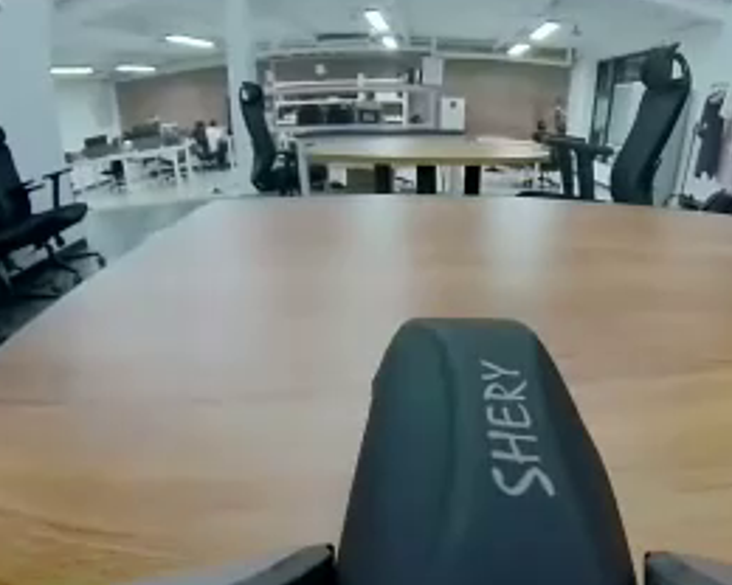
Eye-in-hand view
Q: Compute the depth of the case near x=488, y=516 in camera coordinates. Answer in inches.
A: The case near x=488, y=516 sits about 3.2 inches away.
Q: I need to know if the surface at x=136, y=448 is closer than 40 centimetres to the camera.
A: yep
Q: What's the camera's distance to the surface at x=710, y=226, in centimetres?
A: Looks like 48.1 centimetres.
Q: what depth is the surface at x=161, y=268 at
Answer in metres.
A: Roughly 0.397 metres.
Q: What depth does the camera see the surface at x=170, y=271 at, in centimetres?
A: Depth: 38.8 centimetres.
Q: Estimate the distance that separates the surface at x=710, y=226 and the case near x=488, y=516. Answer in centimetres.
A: Roughly 62.7 centimetres in a straight line.
